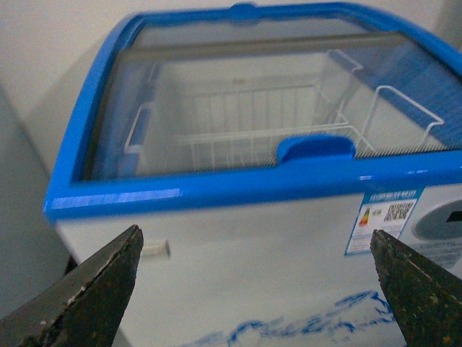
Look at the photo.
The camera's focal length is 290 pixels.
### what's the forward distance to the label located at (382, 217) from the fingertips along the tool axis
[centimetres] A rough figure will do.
about 17 cm

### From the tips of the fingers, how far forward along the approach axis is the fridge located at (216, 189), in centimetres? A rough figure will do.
about 15 cm

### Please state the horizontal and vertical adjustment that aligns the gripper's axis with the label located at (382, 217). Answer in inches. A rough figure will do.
right 6 in / down 5 in

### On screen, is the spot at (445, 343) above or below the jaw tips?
below

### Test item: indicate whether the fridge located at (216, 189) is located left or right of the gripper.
left

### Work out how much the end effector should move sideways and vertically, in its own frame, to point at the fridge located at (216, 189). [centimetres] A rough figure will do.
left 2 cm / down 7 cm

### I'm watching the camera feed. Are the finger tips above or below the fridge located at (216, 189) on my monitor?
below

